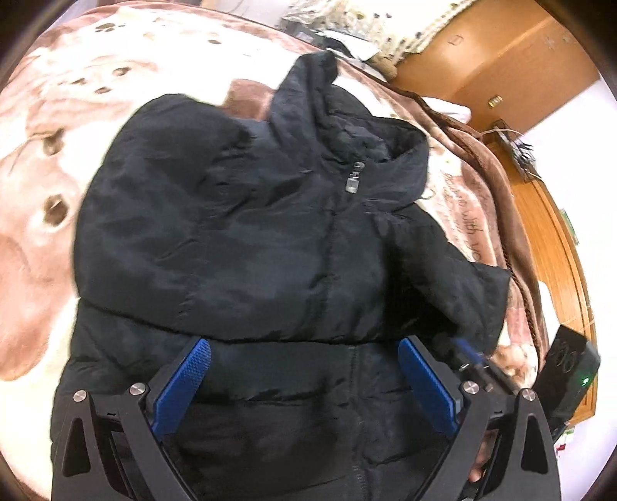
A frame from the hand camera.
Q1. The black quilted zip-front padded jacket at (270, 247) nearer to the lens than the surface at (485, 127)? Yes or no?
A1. yes

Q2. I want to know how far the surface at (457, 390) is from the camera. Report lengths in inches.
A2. 2.6 in

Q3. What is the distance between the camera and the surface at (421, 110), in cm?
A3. 77.3 cm

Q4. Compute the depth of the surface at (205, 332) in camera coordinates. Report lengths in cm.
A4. 13.4 cm

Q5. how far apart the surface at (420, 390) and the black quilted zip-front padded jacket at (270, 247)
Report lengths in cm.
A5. 12.7 cm

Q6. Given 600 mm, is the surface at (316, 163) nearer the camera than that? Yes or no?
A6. yes

